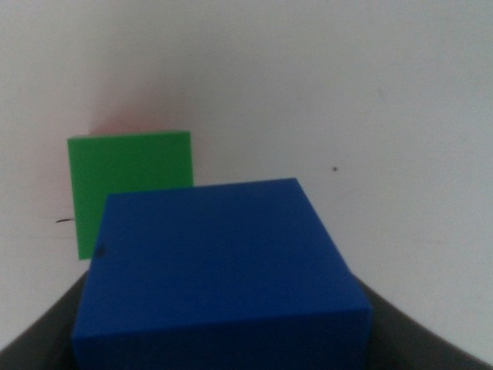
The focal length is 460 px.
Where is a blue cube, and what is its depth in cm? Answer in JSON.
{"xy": [221, 291], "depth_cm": 9.1}
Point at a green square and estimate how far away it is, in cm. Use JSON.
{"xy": [131, 162], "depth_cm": 19.5}
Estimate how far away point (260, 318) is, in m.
0.085
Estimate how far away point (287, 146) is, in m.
0.302
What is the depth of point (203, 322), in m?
0.083
